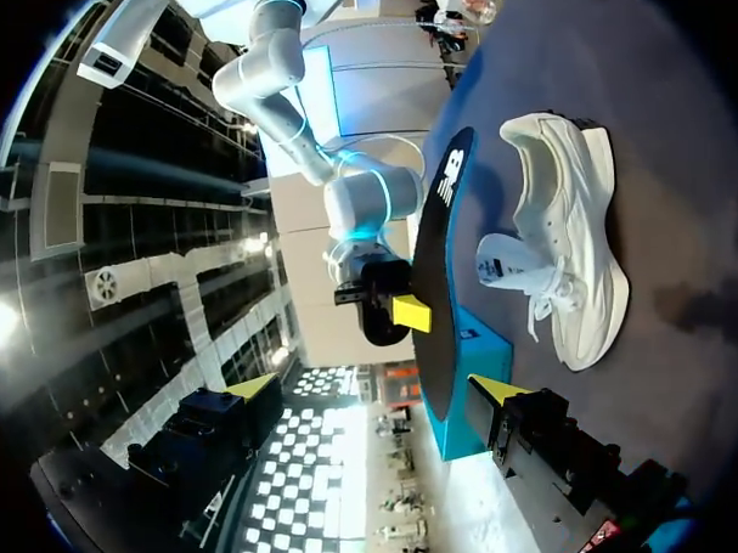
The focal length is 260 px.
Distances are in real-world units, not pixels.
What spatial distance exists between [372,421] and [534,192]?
7.584 metres

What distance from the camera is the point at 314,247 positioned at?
2325 millimetres

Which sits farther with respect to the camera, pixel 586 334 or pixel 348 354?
pixel 348 354

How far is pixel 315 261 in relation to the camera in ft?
7.809

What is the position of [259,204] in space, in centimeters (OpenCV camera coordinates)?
(-313.7, -206.2, 671.0)

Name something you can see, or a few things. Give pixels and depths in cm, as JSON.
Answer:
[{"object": "insole", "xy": [432, 300], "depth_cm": 20.1}, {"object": "shoe", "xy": [572, 227], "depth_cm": 17.5}]

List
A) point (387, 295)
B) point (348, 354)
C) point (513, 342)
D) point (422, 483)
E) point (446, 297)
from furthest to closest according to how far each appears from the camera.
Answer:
1. point (422, 483)
2. point (348, 354)
3. point (513, 342)
4. point (387, 295)
5. point (446, 297)

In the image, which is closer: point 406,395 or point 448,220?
point 448,220

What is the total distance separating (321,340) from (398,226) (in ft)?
4.797

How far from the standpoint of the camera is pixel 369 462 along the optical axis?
5.466 meters

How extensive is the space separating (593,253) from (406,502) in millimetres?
6954

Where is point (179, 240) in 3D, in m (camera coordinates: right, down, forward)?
(-3.929, -0.776, 4.234)

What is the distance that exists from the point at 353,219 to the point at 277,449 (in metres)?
7.696

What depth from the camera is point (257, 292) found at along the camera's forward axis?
271.69 inches

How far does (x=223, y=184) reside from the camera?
515.6cm

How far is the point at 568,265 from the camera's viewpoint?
0.184 metres

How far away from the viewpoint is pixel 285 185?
2096mm

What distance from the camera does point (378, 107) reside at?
195.3 cm
